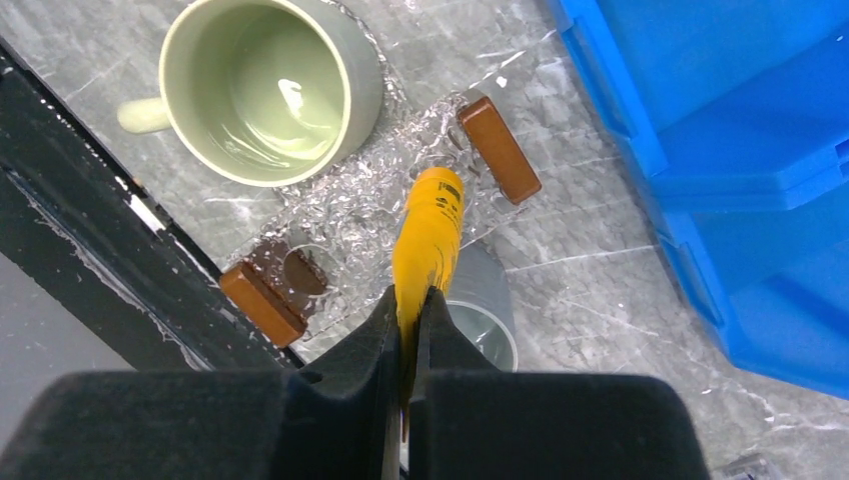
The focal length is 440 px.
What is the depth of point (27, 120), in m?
0.30
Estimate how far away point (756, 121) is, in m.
0.24
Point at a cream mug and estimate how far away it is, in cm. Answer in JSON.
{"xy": [269, 100], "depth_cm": 28.3}
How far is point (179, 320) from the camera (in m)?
0.36
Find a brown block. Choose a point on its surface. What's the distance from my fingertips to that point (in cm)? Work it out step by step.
Where the fingertips would meet: pixel (415, 292), depth ≈ 14.9 cm
Brown block: pixel (482, 120), depth ≈ 22.1 cm
Forward = object depth - fingertip depth = 22.1 - 14.9 = 7.2 cm
Right of the fingertips ≈ 3.1 cm
Down from the fingertips ≈ -7.9 cm
Total distance = √(forward² + right² + down²) = √(7.2² + 3.1² + (-7.9)²) = 11.1 cm
